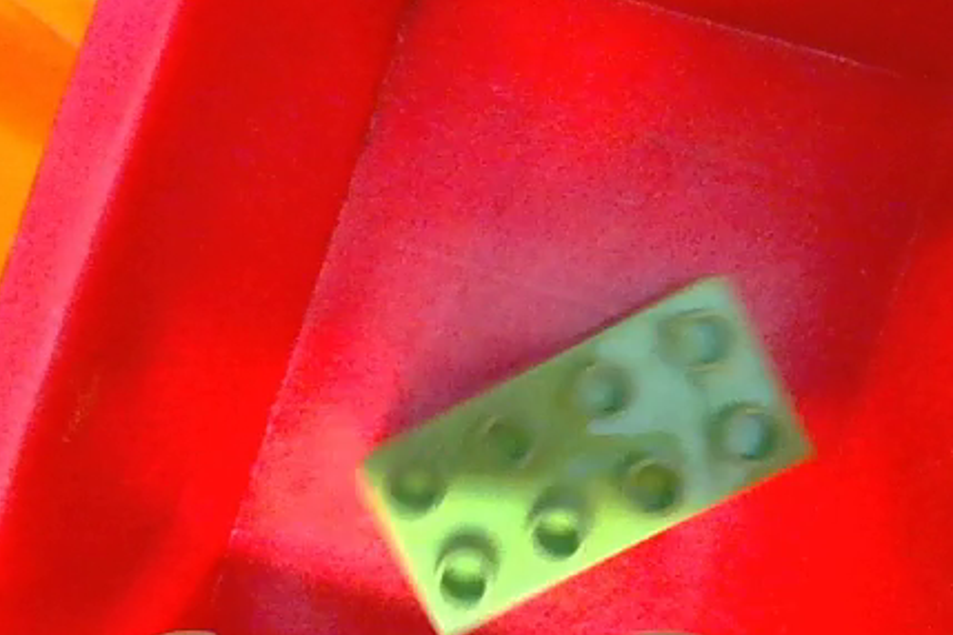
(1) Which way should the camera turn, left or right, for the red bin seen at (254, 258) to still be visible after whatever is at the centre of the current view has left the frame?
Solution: Left
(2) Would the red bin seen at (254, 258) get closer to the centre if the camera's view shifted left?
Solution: Yes
